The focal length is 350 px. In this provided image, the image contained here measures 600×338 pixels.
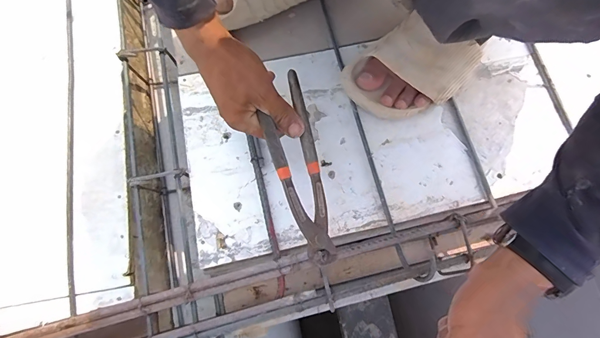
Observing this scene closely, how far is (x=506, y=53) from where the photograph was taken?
0.52 meters

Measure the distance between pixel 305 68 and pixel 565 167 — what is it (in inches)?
13.30

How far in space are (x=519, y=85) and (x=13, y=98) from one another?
0.81 meters

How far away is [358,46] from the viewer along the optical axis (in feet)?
1.73

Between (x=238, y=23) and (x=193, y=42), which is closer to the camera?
(x=193, y=42)

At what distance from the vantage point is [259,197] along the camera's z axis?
46.3 cm

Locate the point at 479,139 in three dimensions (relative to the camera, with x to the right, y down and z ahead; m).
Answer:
(0.252, -0.042, 0.493)

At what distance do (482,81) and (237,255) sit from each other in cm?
42.7

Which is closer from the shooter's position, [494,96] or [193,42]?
[193,42]

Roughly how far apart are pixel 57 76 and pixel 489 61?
72.8 centimetres

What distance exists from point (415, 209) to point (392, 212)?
32 millimetres

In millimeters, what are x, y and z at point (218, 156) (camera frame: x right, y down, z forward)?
(-112, -17, 479)

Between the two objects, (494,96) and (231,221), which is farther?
(494,96)

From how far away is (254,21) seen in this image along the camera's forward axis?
50.9cm

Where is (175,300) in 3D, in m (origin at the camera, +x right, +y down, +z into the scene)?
(-0.146, 0.154, 0.411)

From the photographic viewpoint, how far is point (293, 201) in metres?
0.37

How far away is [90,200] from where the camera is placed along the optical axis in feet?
1.55

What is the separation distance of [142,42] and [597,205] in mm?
672

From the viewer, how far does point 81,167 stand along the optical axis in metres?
0.48

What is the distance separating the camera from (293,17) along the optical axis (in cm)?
53.9

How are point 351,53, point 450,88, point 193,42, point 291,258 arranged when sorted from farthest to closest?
point 351,53 → point 450,88 → point 291,258 → point 193,42

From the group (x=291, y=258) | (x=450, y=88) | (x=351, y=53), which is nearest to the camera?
(x=291, y=258)

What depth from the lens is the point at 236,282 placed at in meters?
0.42
